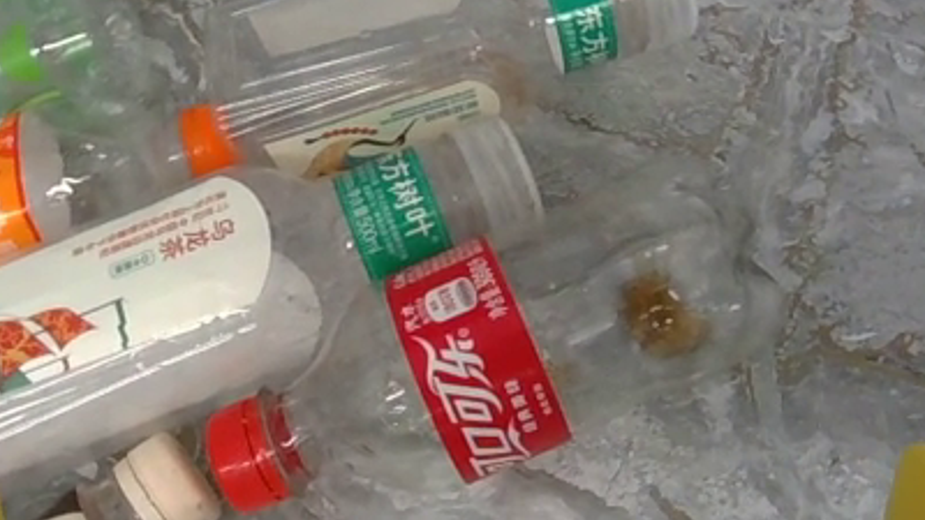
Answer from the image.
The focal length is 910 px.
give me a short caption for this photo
A bunch of empty plastic drink bottles lying on a grey, stone-patterned surface.

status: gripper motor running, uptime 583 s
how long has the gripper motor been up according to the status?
The gripper motor has been up for 583 s.

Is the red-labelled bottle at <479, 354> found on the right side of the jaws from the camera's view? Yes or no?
yes

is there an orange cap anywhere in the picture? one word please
yes

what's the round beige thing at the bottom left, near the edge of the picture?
a bottle cap

